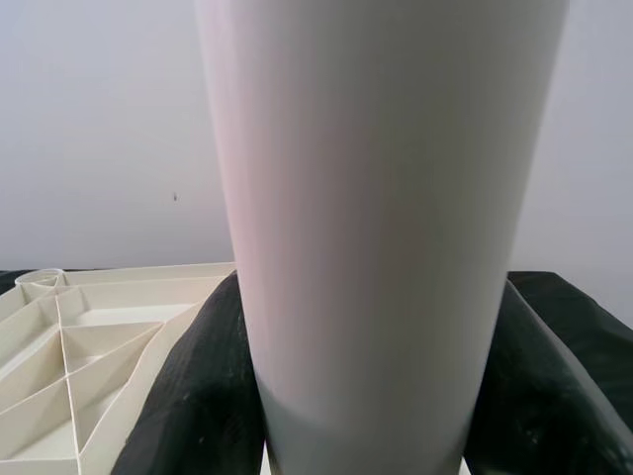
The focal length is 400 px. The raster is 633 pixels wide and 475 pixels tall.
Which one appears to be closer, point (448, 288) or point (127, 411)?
point (448, 288)

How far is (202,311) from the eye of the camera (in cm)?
7.0

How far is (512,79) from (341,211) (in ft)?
0.088

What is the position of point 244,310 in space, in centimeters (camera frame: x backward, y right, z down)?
(-6.2, -1.1, 1.2)

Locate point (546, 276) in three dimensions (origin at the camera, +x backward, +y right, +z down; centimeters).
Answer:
(-56.6, 32.7, 6.5)

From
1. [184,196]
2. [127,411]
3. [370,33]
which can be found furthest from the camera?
[184,196]

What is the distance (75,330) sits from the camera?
15.05 inches

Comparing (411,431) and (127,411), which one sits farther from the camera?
(127,411)

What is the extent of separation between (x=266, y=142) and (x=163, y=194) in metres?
0.587

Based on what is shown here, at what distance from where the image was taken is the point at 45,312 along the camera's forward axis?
458 mm

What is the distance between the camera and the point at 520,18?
0.046 m

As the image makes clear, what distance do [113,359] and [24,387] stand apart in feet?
0.238

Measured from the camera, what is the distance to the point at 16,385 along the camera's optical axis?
0.330m

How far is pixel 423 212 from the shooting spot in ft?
0.176

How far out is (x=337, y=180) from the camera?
0.052m

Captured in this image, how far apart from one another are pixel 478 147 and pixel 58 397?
1.154 feet

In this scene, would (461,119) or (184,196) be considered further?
(184,196)

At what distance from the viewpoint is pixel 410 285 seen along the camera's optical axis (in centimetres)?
5.7

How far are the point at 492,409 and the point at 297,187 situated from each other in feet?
0.144

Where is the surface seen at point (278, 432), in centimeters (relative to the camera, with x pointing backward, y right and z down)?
(-6.3, -0.6, 3.2)

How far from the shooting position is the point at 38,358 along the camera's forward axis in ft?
1.155

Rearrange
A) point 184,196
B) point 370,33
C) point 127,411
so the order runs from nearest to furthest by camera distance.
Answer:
point 370,33 < point 127,411 < point 184,196

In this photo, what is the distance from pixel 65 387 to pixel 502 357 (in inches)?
13.41
